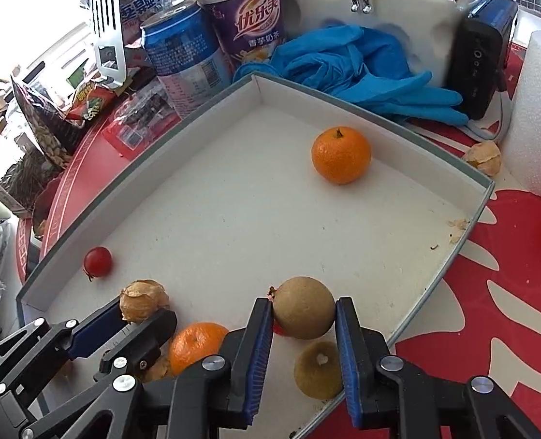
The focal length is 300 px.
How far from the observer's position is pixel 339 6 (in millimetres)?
194

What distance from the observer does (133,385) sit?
0.065 metres

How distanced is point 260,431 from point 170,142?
0.674 feet

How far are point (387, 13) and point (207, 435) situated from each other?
256mm

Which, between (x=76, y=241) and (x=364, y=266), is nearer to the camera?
(x=364, y=266)

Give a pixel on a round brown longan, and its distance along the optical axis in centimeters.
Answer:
(303, 307), 10.5 centimeters

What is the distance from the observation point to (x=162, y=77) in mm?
228

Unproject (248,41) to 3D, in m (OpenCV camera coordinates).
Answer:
(-0.023, -0.157, 0.230)

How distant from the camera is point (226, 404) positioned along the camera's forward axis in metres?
0.065

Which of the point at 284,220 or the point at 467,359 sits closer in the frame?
the point at 467,359

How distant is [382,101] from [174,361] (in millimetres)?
205

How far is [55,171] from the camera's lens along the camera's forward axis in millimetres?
392

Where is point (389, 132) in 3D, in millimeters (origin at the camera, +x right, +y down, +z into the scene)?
(72, -54, 168)

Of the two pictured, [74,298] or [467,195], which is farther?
[74,298]

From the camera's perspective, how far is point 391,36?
0.611ft

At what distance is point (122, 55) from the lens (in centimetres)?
23.9

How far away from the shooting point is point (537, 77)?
104 millimetres

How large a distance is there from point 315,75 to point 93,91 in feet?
1.085
